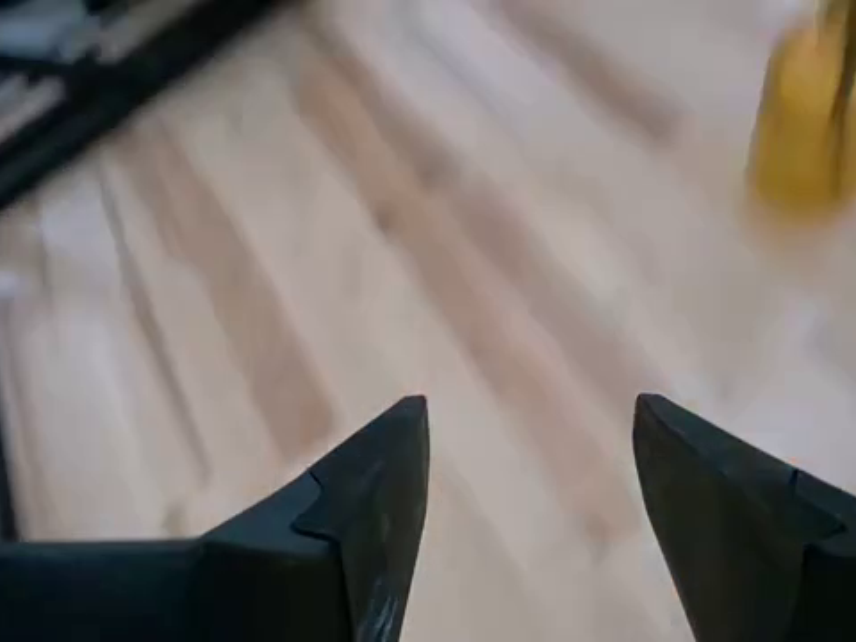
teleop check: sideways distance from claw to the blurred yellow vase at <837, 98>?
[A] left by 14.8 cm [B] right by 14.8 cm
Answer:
B
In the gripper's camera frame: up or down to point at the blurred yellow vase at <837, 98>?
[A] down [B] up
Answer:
B
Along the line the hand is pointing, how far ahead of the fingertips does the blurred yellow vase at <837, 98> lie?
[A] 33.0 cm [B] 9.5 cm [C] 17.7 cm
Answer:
C
